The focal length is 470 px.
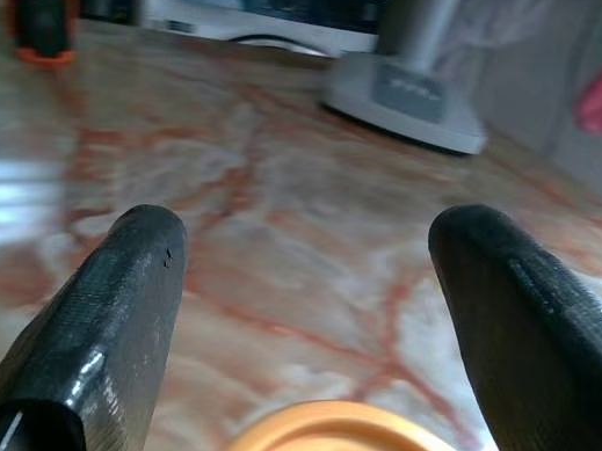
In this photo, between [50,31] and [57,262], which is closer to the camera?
[57,262]

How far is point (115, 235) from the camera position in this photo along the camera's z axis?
8.2 cm

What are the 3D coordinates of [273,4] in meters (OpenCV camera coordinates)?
(-0.055, -0.439, 0.915)

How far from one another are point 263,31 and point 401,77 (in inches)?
15.30

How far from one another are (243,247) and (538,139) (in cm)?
76.5

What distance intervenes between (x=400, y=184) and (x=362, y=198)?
2.88 inches

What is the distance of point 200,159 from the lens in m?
0.43

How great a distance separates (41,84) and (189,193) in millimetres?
218

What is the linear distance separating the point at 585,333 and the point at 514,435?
0.068 ft

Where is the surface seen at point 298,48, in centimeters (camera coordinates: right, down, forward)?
(-0.5, -36.8, 96.2)

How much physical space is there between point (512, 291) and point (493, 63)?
1.01 metres

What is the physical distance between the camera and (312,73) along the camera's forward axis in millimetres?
748

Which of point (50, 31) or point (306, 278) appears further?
point (50, 31)

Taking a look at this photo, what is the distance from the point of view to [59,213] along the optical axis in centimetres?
31.6

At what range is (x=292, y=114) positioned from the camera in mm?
583

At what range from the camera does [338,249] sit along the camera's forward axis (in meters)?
0.39

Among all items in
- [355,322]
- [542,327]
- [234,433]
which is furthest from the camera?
[355,322]

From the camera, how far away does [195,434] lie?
227 mm

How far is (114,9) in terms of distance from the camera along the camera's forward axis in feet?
2.89

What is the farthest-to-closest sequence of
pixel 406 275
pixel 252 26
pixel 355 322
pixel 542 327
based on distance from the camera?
pixel 252 26 > pixel 406 275 > pixel 355 322 > pixel 542 327

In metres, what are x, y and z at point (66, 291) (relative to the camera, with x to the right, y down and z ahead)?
(-0.034, 0.010, 0.066)

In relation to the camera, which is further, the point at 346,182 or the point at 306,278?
the point at 346,182

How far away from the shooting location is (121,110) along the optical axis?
0.46 m
